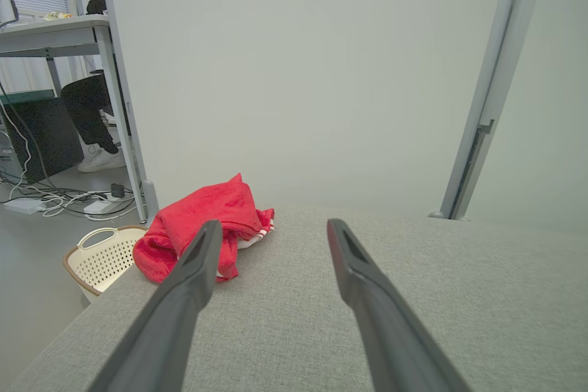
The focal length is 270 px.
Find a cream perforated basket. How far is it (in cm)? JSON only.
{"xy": [95, 263], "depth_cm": 79.3}
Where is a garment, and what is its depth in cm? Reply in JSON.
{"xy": [85, 93], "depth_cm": 173.0}
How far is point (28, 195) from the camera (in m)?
1.387
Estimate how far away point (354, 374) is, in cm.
21.2
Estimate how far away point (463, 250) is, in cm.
35.9
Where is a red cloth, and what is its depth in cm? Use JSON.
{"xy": [221, 202], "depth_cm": 32.6}
